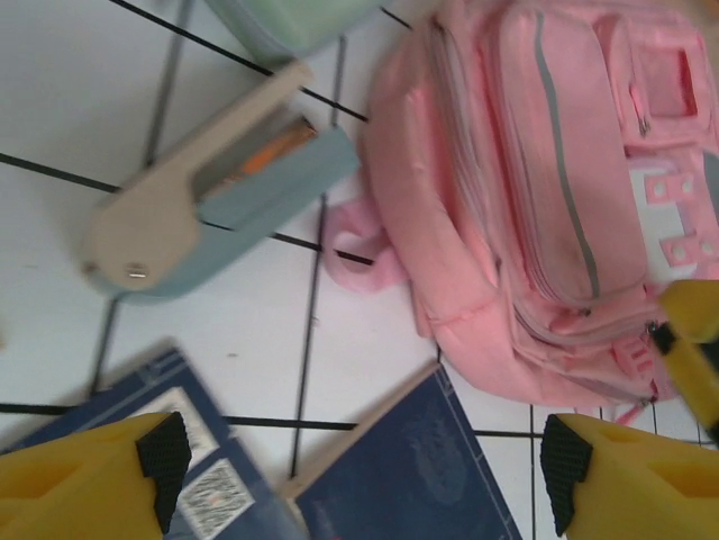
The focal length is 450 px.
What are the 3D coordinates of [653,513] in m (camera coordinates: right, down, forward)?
(0.041, 0.034, 0.061)

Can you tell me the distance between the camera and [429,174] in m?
0.252

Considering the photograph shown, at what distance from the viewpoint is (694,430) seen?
1.599 ft

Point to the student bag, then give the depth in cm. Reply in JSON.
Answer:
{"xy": [539, 201], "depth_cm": 29.8}

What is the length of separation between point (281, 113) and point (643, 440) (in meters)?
0.247

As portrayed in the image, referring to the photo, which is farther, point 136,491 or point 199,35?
point 199,35

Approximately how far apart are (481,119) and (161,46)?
0.195 meters

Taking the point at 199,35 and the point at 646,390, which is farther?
the point at 646,390

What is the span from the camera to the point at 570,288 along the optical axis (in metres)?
0.304

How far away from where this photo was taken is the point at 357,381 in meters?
0.263

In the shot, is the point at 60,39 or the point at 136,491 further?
the point at 60,39

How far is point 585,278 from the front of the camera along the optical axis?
0.313 m

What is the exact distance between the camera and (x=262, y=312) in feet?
0.781

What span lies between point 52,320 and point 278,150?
0.424 feet

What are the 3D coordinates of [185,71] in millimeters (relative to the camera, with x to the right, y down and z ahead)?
(-93, -109, 239)

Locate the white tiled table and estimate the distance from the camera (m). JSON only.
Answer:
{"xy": [67, 90], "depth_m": 0.205}

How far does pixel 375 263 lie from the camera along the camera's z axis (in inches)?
10.59

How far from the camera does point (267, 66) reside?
0.265 m

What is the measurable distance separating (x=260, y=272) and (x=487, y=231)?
13.0 cm
